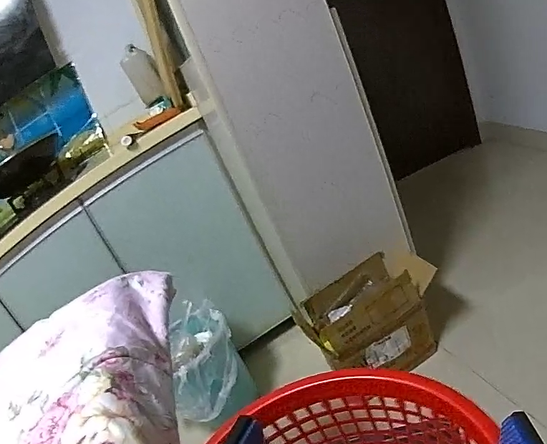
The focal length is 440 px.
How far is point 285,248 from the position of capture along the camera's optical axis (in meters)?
1.041

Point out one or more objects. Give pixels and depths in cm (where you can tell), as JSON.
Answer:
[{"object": "bag-lined bin", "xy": [203, 360], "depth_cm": 105.6}, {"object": "red mesh basket", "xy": [356, 417]}, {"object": "open cardboard box", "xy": [372, 316], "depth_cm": 97.8}]

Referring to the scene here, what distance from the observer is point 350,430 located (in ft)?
0.869

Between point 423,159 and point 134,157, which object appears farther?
point 423,159

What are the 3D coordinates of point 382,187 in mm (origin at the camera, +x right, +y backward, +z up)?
(266, -1072, 89)

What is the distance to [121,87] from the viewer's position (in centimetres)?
155.6

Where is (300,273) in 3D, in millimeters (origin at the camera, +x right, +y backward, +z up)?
(65, -1071, -124)

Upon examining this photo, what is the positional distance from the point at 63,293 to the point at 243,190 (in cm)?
57.7

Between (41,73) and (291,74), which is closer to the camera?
(291,74)

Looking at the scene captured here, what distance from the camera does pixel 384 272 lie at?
43.87 inches

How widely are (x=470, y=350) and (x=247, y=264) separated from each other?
0.682 meters

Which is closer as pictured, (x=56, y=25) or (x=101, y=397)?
(x=101, y=397)

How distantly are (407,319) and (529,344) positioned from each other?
1.074ft

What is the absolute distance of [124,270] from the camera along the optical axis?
118.4 cm

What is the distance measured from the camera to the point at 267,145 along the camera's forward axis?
0.956 meters

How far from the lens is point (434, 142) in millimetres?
2103

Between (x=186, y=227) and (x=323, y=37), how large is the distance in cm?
61.2

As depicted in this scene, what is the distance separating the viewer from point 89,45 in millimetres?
1473
